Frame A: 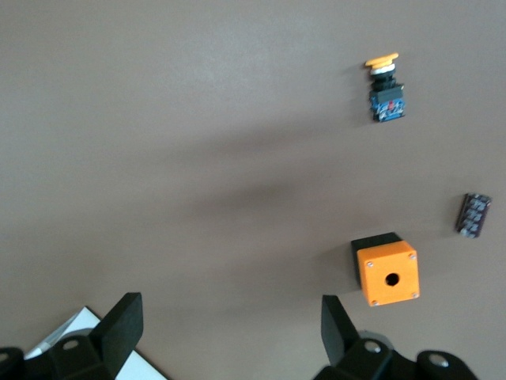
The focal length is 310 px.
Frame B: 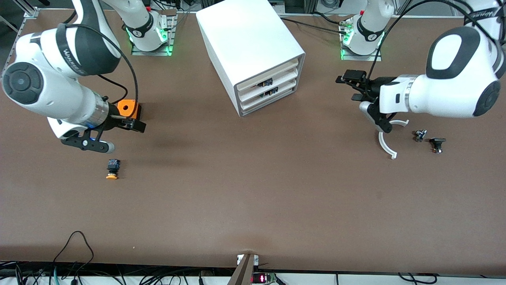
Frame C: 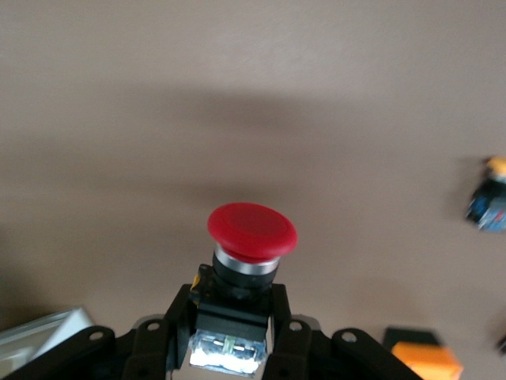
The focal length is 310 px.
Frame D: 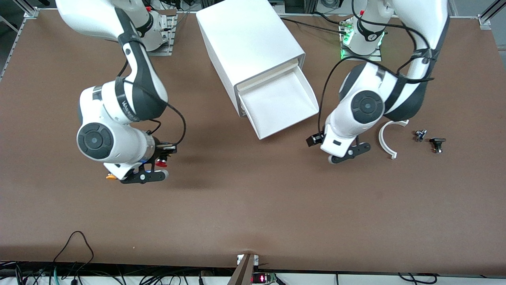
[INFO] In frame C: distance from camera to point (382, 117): 33.5 cm.
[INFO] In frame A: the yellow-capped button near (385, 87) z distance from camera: 38.7 cm.
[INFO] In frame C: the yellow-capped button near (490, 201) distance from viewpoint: 33.6 cm.
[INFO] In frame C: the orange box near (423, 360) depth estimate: 38.6 cm.
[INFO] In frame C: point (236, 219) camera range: 13.2 cm.
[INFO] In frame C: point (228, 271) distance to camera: 12.7 cm.
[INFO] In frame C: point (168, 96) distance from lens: 33.5 cm.
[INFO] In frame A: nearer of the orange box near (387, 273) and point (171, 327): The orange box near (387, 273).
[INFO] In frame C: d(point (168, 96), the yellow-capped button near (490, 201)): 37.4 cm.
